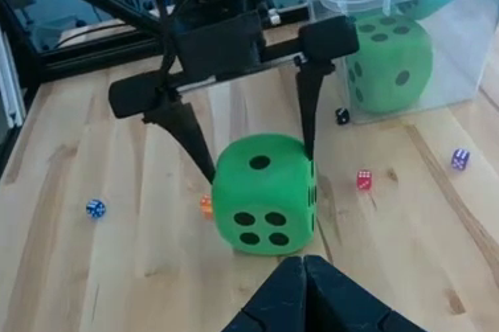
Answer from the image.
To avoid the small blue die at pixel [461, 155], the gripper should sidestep left.
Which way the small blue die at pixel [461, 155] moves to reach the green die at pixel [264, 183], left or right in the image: left.
